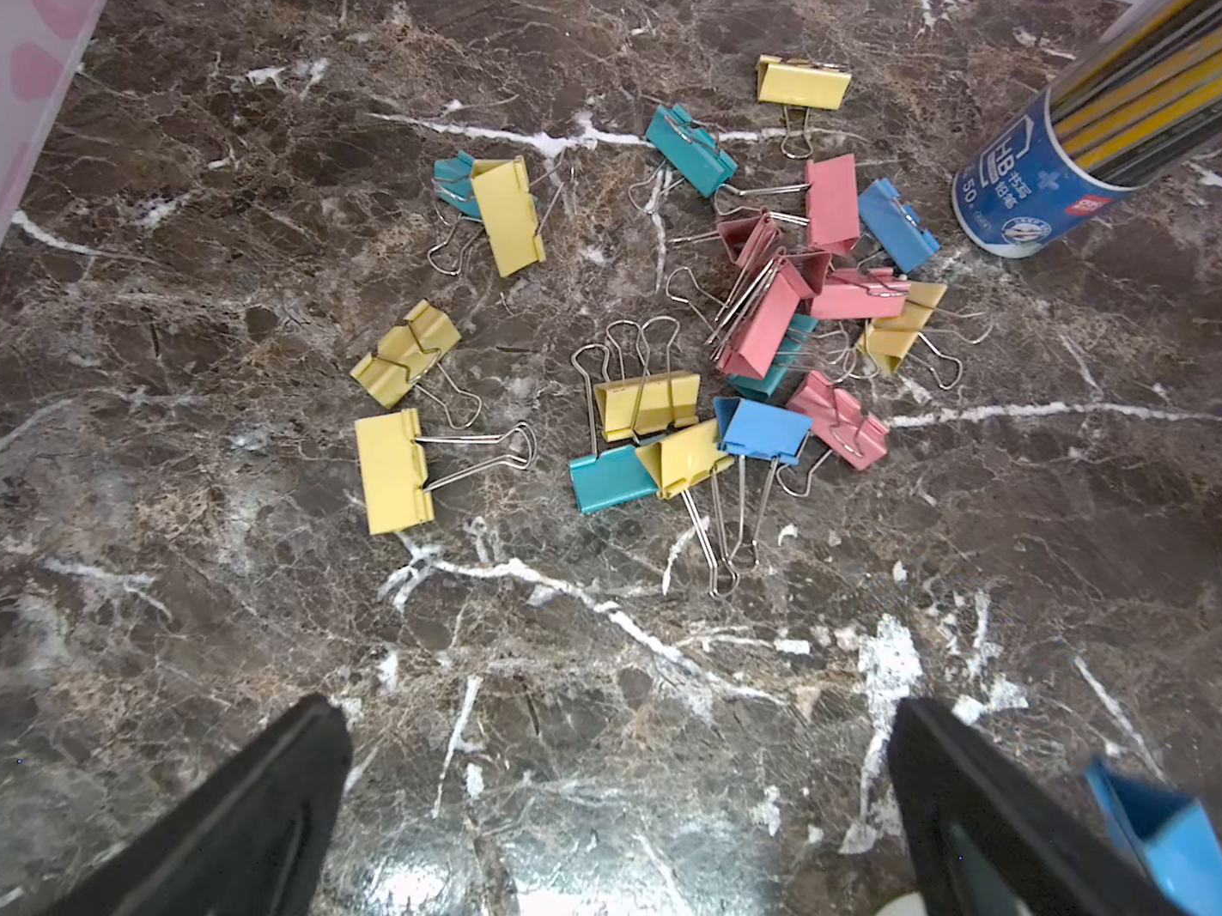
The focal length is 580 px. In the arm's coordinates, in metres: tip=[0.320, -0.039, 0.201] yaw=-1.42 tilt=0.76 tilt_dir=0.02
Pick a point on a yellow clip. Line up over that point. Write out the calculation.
Yellow clip: pixel (501, 177)
Spot straight below the gripper: (570, 628)
Offset right in the image ≈ -0.039 m
Offset up in the image ≈ 0.191 m
Image right, in the arm's axes = (cos(yaw), sin(yaw)) = (cos(-1.42), sin(-1.42)) = (0.150, -0.989)
Image up, in the arm's axes = (-sin(yaw), cos(yaw)) = (0.989, 0.150)
Move = offset right × image right + offset up × image up = -0.039 × (0.150, -0.989) + 0.191 × (0.989, 0.150) = (0.183, 0.067) m
New position = tip + move = (0.320, -0.039) + (0.183, 0.067) = (0.503, 0.028) m
Length of the move = √(0.183² + 0.067²) = 0.195 m
Lined up to begin with (within 0.02 m)? 0.195 ≥ 0.02, so no
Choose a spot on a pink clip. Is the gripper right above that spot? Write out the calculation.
Pink clip: pixel (856, 434)
Spot straight below the gripper: (570, 628)
Offset right in the image ≈ 0.145 m
Offset up in the image ≈ 0.088 m
Image right, in the arm's axes = (cos(yaw), sin(yaw)) = (cos(-1.42), sin(-1.42)) = (0.150, -0.989)
Image up, in the arm's axes = (-sin(yaw), cos(yaw)) = (0.989, 0.150)
Move = offset right × image right + offset up × image up = 0.145 × (0.150, -0.989) + 0.088 × (0.989, 0.150) = (0.109, -0.130) m
New position = tip + move = (0.320, -0.039) + (0.109, -0.130) = (0.429, -0.169) m
Length of the move = √(0.109² + (-0.130)²) = 0.170 m
Lined up (within 0.02 m)? 0.170 ≥ 0.02, so no
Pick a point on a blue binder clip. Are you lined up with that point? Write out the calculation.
Blue binder clip: pixel (1160, 828)
Spot straight below the gripper: (570, 628)
Offset right in the image ≈ 0.146 m
Offset up in the image ≈ -0.036 m
Image right, in the arm's axes = (cos(yaw), sin(yaw)) = (cos(-1.42), sin(-1.42)) = (0.150, -0.989)
Image up, in the arm's axes = (-sin(yaw), cos(yaw)) = (0.989, 0.150)
Move = offset right × image right + offset up × image up = 0.146 × (0.150, -0.989) + (-0.036) × (0.989, 0.150) = (-0.014, -0.150) m
New position = tip + move = (0.320, -0.039) + (-0.014, -0.150) = (0.306, -0.189) m
Length of the move = √((-0.014)² + (-0.150)²) = 0.151 m
Lined up (within 0.02 m)? 0.151 ≥ 0.02, so no
